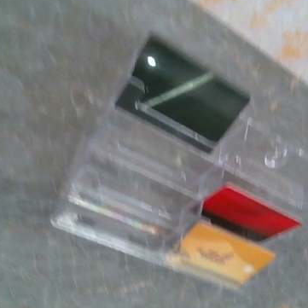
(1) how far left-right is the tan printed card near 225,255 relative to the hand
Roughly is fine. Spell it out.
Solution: right by six centimetres
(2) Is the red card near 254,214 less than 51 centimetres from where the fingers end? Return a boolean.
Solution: true
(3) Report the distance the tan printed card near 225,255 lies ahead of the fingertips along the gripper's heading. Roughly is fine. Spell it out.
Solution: sixteen centimetres
